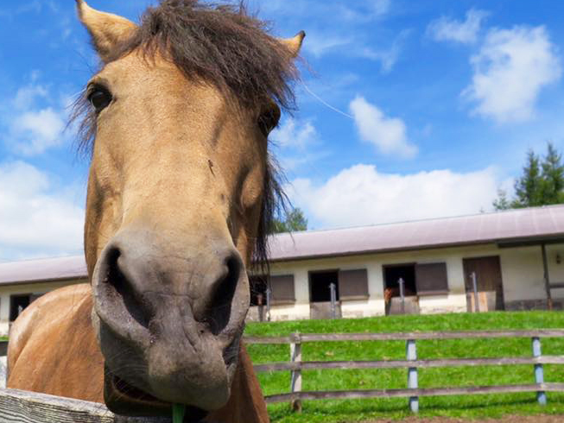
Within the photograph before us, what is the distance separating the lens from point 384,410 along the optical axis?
33.1 ft

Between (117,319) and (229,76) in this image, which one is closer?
(117,319)

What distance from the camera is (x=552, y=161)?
5449 cm

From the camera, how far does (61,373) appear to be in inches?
108

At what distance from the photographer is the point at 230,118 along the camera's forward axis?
2059mm

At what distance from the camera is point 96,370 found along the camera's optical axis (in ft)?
7.75

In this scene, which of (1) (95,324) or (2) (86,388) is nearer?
(1) (95,324)

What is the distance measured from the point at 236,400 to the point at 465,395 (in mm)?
9837

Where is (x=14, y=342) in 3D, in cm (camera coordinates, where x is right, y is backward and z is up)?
(-259, -506, -127)

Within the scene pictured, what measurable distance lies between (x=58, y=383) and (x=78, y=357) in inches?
11.3

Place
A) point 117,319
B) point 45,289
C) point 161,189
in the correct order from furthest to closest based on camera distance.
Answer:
1. point 45,289
2. point 161,189
3. point 117,319

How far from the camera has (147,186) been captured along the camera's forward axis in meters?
1.59

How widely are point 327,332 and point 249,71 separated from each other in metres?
15.3

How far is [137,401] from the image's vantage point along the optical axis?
4.82ft

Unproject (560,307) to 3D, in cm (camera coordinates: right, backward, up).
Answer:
(1104, -2254, -384)

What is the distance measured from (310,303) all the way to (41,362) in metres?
22.5

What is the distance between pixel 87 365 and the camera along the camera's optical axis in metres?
2.45

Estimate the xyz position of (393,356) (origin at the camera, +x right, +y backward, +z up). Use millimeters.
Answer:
(2817, -14066, -3707)

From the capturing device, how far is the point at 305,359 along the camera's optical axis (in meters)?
13.9

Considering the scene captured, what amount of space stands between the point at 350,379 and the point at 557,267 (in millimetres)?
15121

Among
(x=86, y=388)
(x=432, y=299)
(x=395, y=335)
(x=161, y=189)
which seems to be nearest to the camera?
(x=161, y=189)

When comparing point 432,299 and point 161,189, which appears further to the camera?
point 432,299

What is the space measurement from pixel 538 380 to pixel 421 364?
227cm
